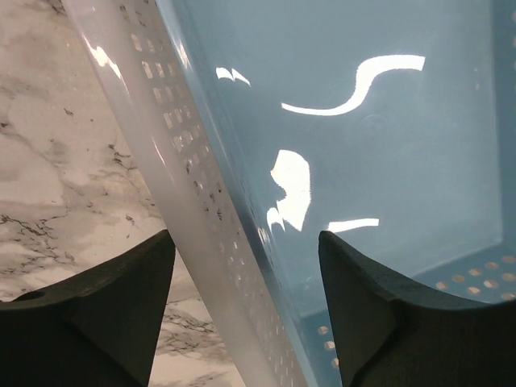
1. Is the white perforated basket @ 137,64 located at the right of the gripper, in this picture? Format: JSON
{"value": false}
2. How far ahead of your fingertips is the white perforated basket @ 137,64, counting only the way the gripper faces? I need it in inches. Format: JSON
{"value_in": 1.2}
